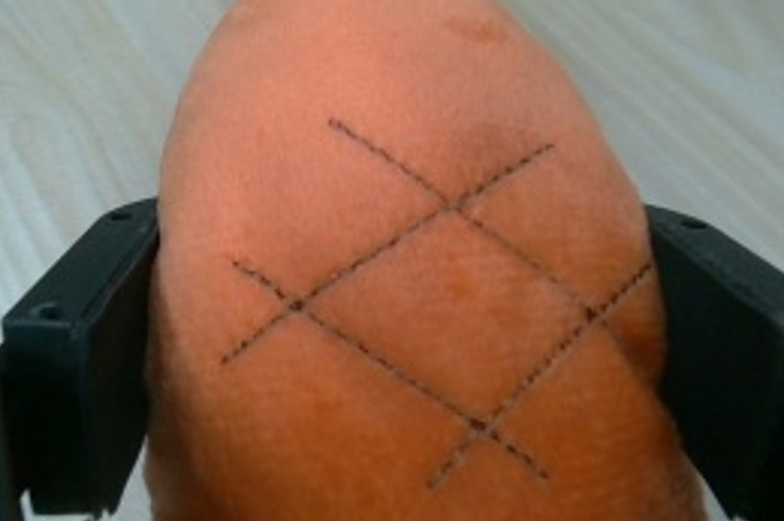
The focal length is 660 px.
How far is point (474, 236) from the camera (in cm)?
7.2
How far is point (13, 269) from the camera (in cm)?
15.6
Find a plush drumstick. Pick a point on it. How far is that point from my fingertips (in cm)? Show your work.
Where the fingertips would meet: at (382, 227), depth ≈ 11.2 cm
Plush drumstick: at (408, 338), depth ≈ 6.9 cm
Ahead = object depth − fingertip depth = 6.9 − 11.2 = -4.3 cm
Right of the fingertips ≈ -0.1 cm
Down from the fingertips ≈ 0.9 cm
Total distance = √(ahead² + right² + down²) = √((-4.3)² + (-0.1)² + 0.9²) = 4.4 cm
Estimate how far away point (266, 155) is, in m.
0.077
